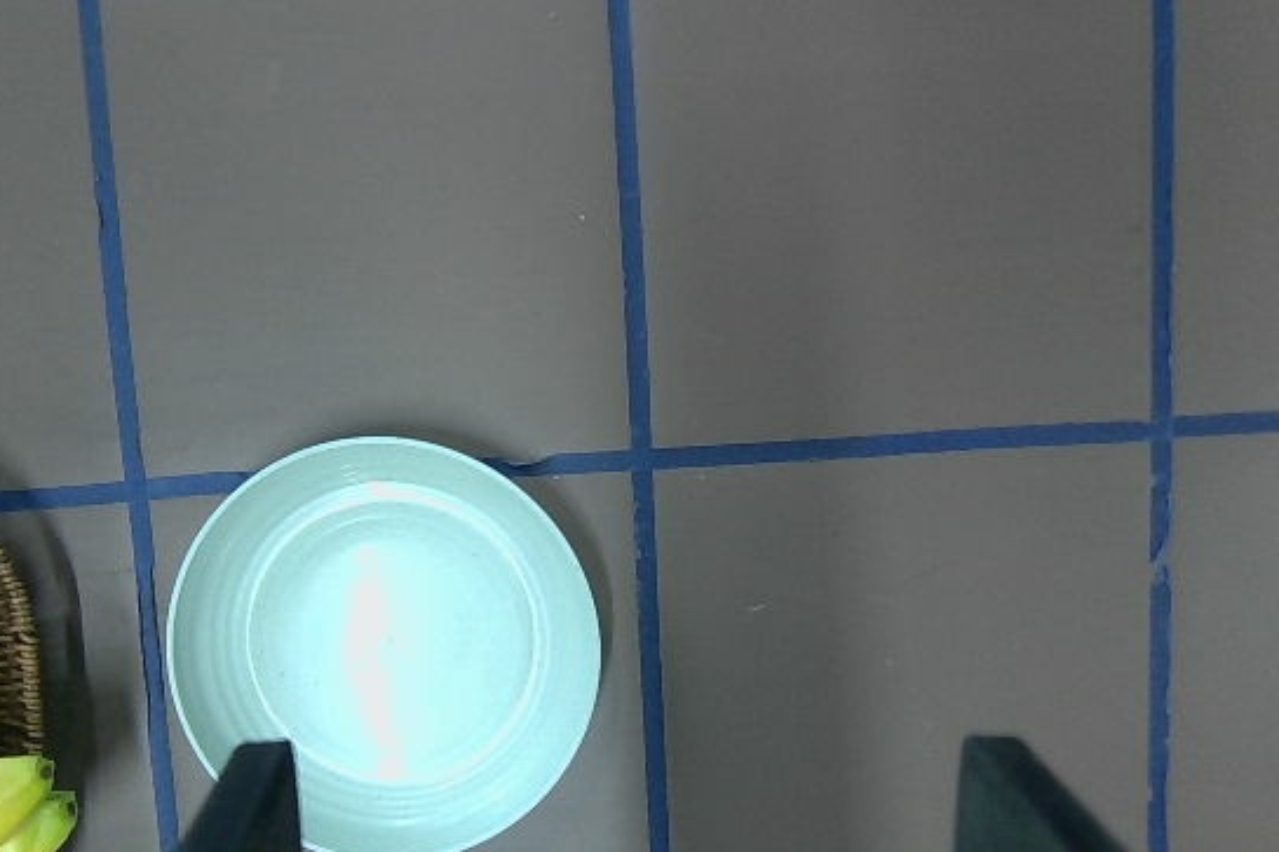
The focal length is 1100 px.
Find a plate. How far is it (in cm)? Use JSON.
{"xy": [383, 611], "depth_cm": 51.6}
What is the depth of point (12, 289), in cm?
51.0
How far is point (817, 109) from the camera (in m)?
0.494
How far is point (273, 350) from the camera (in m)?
0.510
